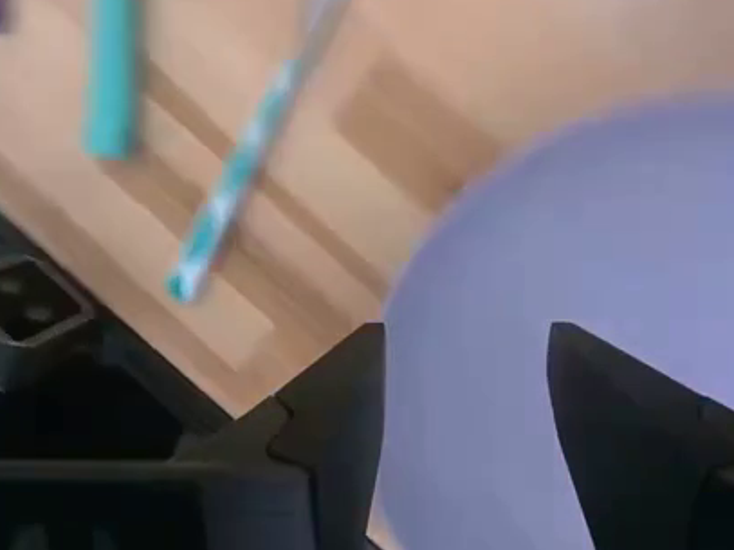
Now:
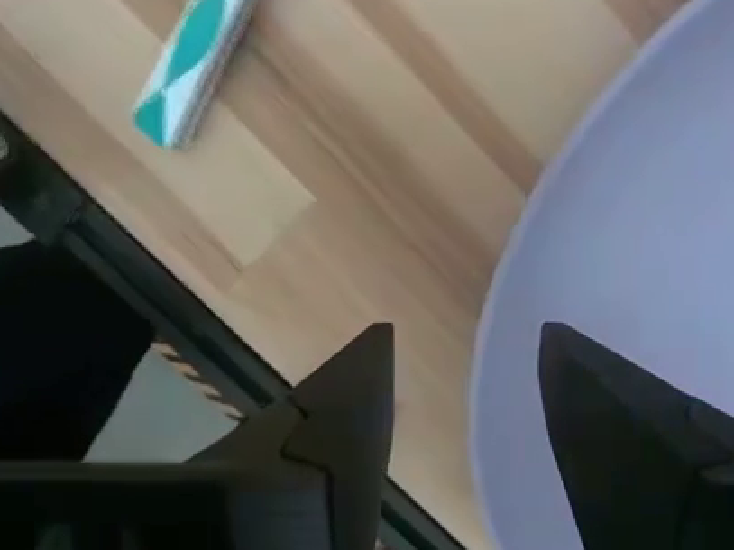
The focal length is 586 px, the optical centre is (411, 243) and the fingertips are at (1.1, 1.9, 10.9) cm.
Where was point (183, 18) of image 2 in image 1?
[190, 228]
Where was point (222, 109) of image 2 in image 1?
[218, 277]
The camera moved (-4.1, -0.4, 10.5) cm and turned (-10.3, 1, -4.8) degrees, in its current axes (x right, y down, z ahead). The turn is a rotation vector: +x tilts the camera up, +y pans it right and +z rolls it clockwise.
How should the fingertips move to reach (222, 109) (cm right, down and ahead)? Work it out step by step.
Same point in image 1: (218, 277)
Lens distortion: small
Without the rotation = (218, 277) rotated by (10.3, -1, 4.8) degrees = (207, 154)
Shift in y = 154 - 109 = 45 px
Pixels from centre = 154 - 243 = -89 px
Depth = (focal length * move down - pixels from centre * move ahead) / shift = (586 * (-0.4) - (-89) * 10.5) / 45 = (-234.4 - (-934.5)) / 45 = 700.1 / 45 = 15.6 cm
Right of the camera = (x - centre x) * depth / focal length = (222 - 411) * 15.6 / 586 = -5.0 cm
Down from the camera = (y - centre y) * depth / focal length = (109 - 243) * 15.6 / 586 = -3.6 cm
Offset = (right, down, depth) - fingertips = (-5.0, -3.6, 15.6) - (1.1, 1.9, 10.9) = (-6.1, -5.5, 4.7) cm
Between the fingers? no
